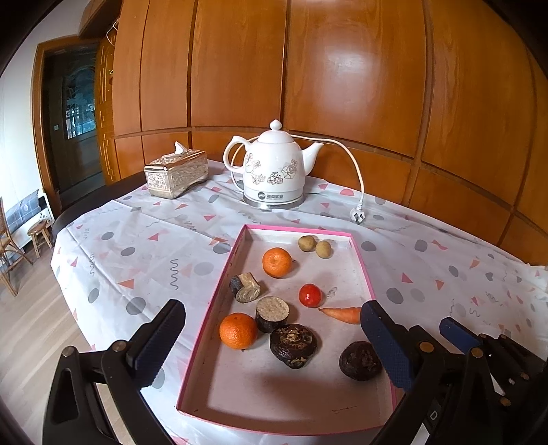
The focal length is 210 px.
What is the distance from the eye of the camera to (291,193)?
0.467 m

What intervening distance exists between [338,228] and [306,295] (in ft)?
0.644

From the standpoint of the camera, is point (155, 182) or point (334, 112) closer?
point (334, 112)

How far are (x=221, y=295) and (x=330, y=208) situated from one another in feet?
1.124

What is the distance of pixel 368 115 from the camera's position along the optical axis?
16.52 inches

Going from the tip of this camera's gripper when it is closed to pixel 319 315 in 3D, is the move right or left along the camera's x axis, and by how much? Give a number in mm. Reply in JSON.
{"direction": "right", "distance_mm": 58}

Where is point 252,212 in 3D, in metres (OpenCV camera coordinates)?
(-0.040, -0.057, 0.449)

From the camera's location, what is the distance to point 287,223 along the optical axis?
0.402 m

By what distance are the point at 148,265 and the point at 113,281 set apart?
6.9cm

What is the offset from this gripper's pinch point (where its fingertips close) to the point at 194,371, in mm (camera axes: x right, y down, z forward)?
(-73, 91, 30)

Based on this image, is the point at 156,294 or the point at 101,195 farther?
the point at 101,195

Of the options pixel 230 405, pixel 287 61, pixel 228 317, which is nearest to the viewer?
pixel 230 405

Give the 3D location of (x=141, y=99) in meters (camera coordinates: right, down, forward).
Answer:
(-0.621, -0.663, 0.695)

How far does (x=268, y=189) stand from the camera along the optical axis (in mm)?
447

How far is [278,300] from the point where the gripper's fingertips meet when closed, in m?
0.102

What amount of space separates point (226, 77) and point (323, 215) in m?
0.537

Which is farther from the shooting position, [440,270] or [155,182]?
[155,182]

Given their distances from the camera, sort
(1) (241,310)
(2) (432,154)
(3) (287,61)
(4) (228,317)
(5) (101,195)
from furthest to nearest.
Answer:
(5) (101,195) → (3) (287,61) → (2) (432,154) → (1) (241,310) → (4) (228,317)

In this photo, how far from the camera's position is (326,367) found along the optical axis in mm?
181

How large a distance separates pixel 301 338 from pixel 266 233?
202mm

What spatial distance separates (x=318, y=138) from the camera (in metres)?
0.514

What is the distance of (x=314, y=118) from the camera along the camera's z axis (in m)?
0.489

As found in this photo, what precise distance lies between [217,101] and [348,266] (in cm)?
63.8

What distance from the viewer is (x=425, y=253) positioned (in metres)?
0.354

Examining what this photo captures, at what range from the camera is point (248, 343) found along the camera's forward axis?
0.605ft

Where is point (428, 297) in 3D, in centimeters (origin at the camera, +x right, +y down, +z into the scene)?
(25.4, 9.7, 26.2)

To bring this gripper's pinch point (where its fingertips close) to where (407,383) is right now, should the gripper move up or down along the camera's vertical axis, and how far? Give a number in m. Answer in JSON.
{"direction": "down", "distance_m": 0.019}
